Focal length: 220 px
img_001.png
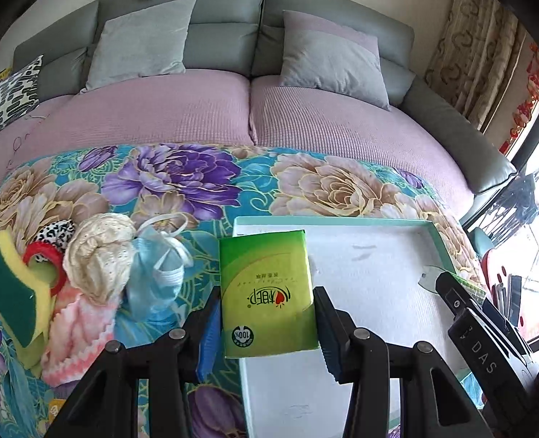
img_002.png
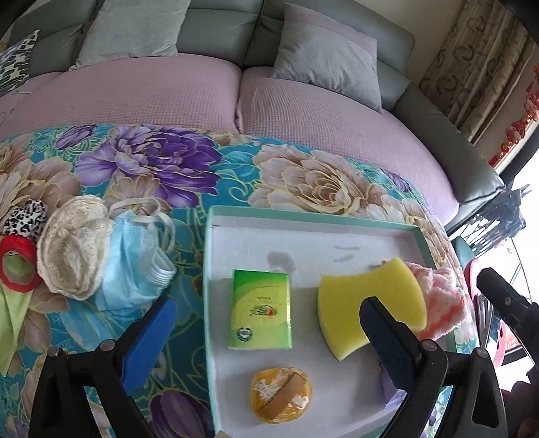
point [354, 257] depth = 238 millimeters
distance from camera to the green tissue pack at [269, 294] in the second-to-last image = 99 millimeters
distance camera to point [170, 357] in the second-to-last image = 60 millimeters
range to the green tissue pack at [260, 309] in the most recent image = 154 millimeters
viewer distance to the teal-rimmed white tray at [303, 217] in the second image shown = 221 millimeters
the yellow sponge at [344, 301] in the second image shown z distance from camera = 167 millimeters
